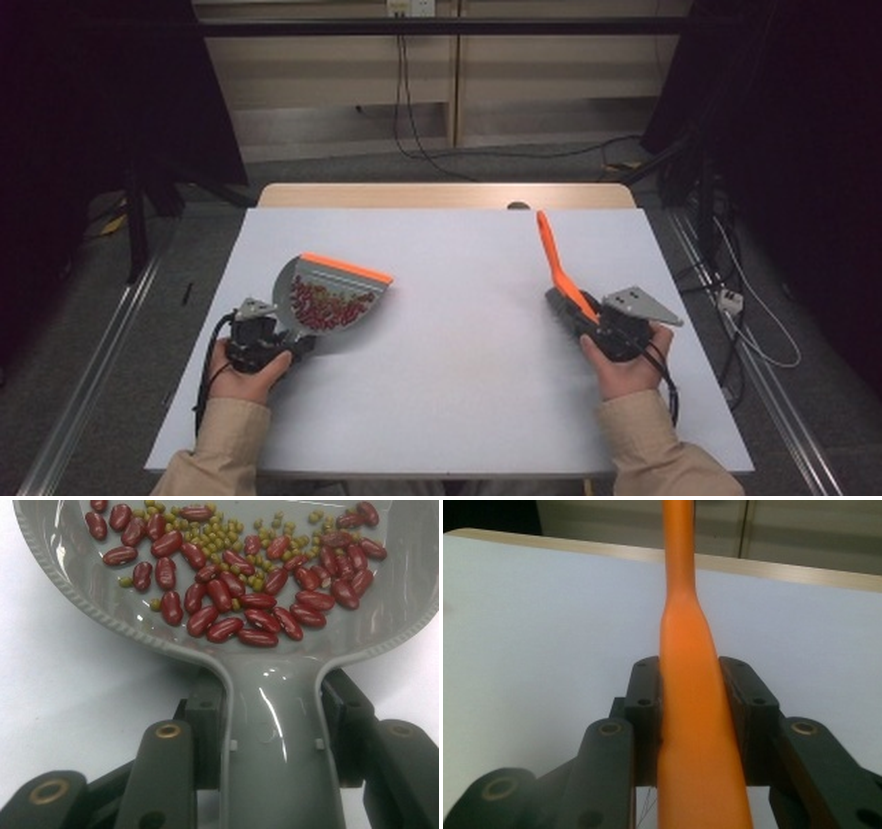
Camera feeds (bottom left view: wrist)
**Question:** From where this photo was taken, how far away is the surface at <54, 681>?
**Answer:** 13.0 centimeters

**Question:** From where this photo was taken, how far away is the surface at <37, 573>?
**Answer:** 15.5 centimeters

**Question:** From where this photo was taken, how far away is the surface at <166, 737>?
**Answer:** 6.7 centimeters

